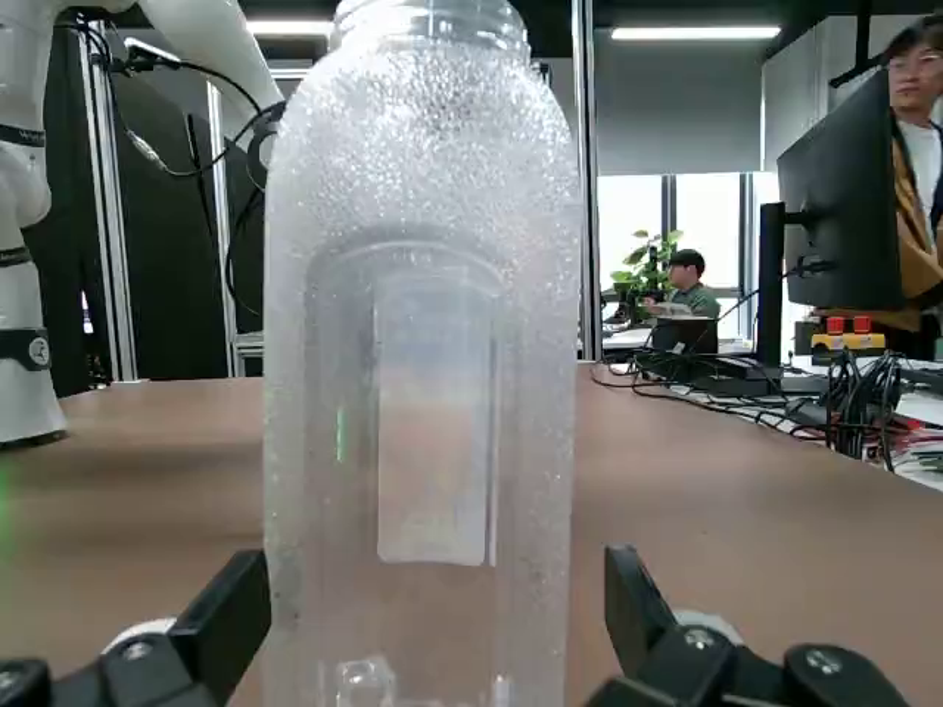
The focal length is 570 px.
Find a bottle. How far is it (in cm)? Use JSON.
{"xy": [423, 206], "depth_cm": 13.0}
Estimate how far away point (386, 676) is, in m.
0.139
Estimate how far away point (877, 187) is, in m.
0.755
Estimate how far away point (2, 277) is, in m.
0.706
